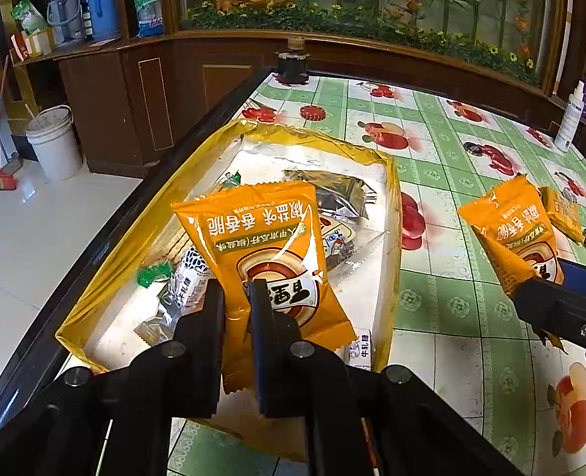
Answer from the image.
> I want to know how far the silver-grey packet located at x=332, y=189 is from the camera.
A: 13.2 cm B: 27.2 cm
B
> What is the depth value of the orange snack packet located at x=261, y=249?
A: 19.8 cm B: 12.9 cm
B
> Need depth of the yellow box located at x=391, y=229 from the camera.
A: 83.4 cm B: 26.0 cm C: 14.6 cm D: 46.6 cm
B
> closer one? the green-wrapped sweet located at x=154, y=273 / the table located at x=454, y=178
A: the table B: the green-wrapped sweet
B
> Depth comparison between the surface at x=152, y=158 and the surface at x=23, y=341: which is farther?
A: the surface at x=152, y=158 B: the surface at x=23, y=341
A
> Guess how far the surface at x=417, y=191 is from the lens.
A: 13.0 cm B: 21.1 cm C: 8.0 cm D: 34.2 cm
D
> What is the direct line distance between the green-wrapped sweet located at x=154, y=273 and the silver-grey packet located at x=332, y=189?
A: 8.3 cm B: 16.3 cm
B
